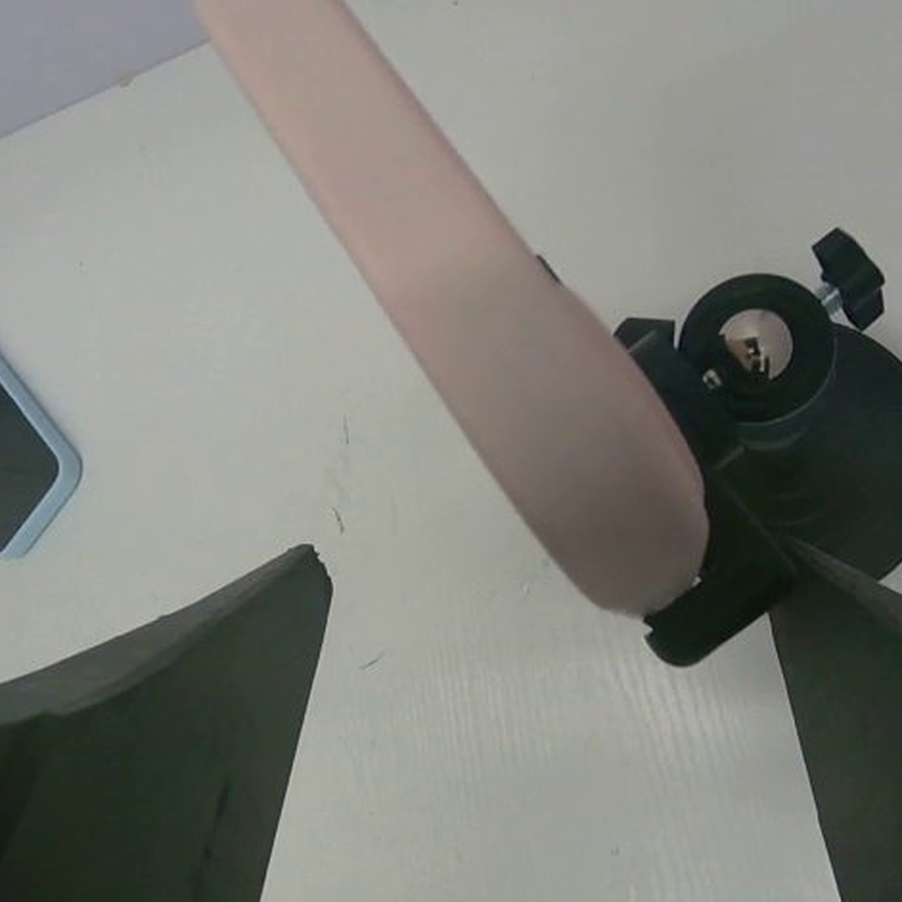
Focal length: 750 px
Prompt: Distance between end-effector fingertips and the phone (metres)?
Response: 0.402 metres

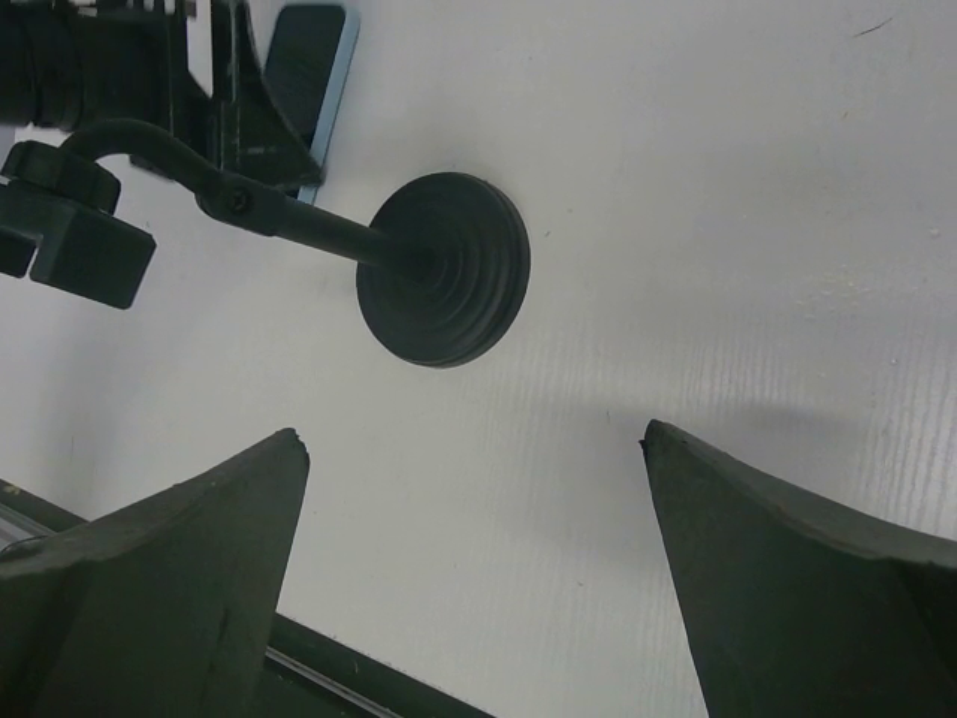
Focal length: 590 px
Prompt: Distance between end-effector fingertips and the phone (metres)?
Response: 0.361 metres

